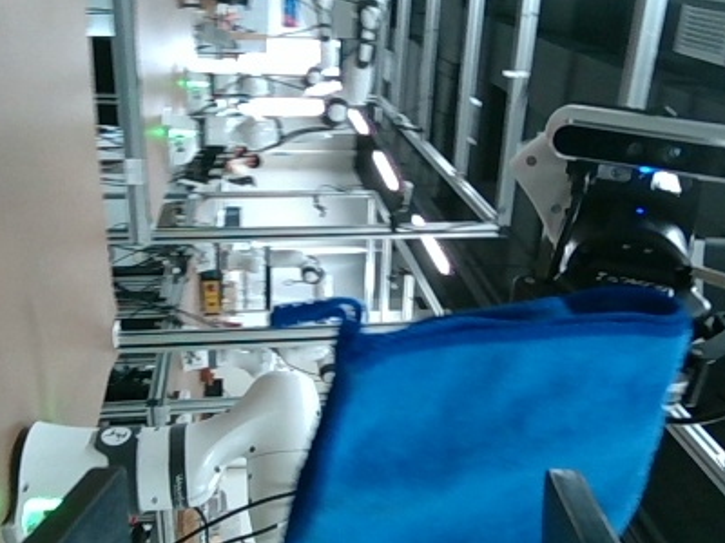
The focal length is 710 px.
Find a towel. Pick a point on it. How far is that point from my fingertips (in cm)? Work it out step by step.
Where the fingertips would meet: pixel (336, 511), depth ~ 16.4 cm
Towel: pixel (450, 411), depth ~ 24.3 cm
Forward = object depth - fingertip depth = 24.3 - 16.4 = 7.9 cm
Right of the fingertips ~ 3.4 cm
Down from the fingertips ~ -0.5 cm
Distance = sqrt(forward**2 + right**2 + down**2) = sqrt(7.9**2 + 3.4**2 + (-0.5)**2) = 8.6 cm
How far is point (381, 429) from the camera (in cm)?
23.9
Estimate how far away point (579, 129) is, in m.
0.358
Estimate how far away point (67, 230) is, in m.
1.180
